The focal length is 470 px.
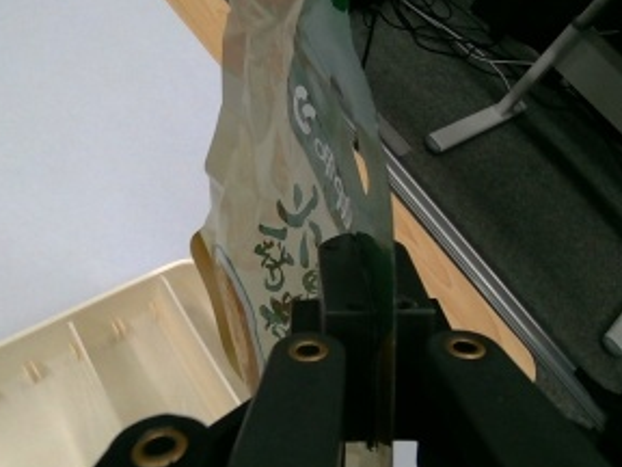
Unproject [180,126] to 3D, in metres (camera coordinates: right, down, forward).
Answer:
(-0.109, -0.089, 0.395)

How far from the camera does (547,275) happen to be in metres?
1.378

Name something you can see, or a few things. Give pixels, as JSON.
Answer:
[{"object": "pouch", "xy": [294, 187]}]

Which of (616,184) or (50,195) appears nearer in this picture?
(50,195)

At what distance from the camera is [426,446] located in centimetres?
7.4

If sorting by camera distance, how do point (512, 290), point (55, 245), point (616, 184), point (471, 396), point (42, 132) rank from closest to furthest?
point (471, 396) < point (55, 245) < point (42, 132) < point (512, 290) < point (616, 184)

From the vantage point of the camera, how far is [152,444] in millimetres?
57

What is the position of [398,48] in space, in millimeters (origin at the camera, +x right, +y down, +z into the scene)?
(313, -658, 1672)

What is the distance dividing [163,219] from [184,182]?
0.037 metres

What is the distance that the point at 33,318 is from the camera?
29.1cm

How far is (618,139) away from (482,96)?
0.605 m

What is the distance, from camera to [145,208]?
0.350m

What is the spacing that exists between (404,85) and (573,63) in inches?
20.16

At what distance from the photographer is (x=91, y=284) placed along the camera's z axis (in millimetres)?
312

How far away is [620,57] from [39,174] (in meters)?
1.571

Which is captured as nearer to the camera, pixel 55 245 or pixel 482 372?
pixel 482 372

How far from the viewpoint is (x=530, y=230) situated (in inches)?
56.86

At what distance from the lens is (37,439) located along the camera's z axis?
0.258 meters
